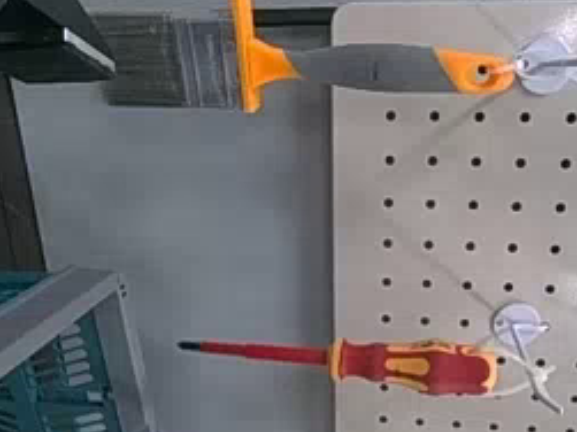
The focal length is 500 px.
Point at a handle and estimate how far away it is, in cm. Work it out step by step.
Position in the image: (378, 67)
Edge pixels: (292, 65), (508, 70)
Apparent span = √((508 − 292)² + (70 − 65)²) = 216 px
Actual span ≈ 11.2 cm
Depth = focal length × actual span / apparent span = 500 × 11.2 / 216 = 25.9 cm
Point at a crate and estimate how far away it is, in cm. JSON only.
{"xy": [47, 407], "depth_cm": 32.6}
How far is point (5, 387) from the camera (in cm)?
33.0
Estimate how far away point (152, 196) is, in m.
0.395
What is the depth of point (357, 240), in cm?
35.7
